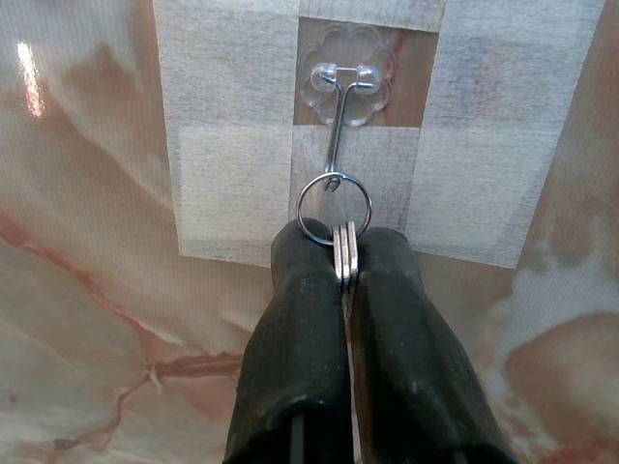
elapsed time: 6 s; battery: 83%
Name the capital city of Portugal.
Lisbon
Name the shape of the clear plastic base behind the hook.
Flower-like, with a scalloped edge
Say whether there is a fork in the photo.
No, there is no fork in the photo.
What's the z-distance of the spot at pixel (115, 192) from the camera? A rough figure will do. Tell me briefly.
The spot at pixel (115, 192) sits about 11 cm away.
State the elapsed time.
6 seconds
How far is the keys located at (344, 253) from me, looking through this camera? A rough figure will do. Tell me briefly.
Its depth is about 10 cm.
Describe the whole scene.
Two dark gripper fingers hold some thin, flat metal pieces that hang from a ring by a metal hook. The hook has a clear plastic base and is surrounded by strips of whitish tape. Behind it is a glossy surface with a brown and cream marbled pattern.
